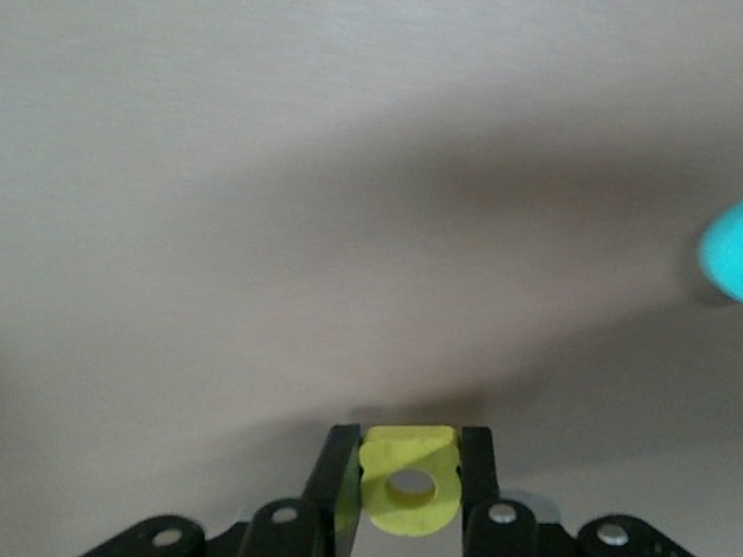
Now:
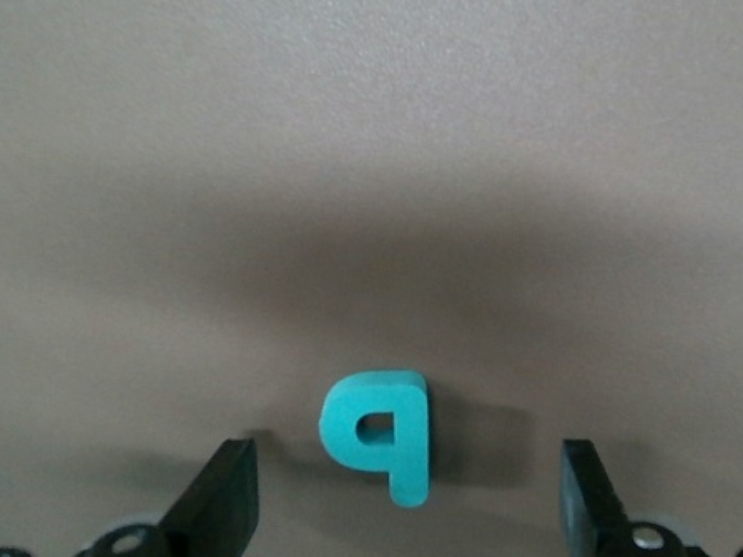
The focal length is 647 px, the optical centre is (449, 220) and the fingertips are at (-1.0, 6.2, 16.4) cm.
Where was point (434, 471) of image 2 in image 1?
out of view
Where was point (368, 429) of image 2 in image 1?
out of view
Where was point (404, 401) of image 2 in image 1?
out of view
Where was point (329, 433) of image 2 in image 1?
[732, 281]
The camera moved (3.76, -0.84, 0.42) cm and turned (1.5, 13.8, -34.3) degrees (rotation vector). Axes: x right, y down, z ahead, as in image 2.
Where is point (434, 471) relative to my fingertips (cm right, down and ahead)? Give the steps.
Match in image 1: out of view, so can't triangulate
Depth ≈ 16.0 cm
Right of the camera = (x - centre x) · depth / focal length = (434 - 449) · 16.0 / 647 = -0.4 cm
Down from the camera = (y - centre y) · depth / focal length = (471 - 220) · 16.0 / 647 = 6.2 cm
Offset = (right, down, depth) - fingertips = (-0.4, 6.2, 16.0) - (-1.0, 6.2, 16.4) = (0.6, 0.0, -0.4) cm
Between the fingers? yes
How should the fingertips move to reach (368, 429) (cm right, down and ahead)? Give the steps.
Match in image 1: out of view, so can't triangulate
Depth ≈ 15.5 cm
Right of the camera = (x - centre x) · depth / focal length = (368 - 449) · 15.5 / 647 = -1.9 cm
Down from the camera = (y - centre y) · depth / focal length = (429 - 220) · 15.5 / 647 = 5.0 cm
Offset = (right, down, depth) - fingertips = (-1.9, 5.0, 15.5) - (-1.0, 6.2, 16.4) = (-0.9, -1.2, -0.9) cm
Between the fingers? maybe
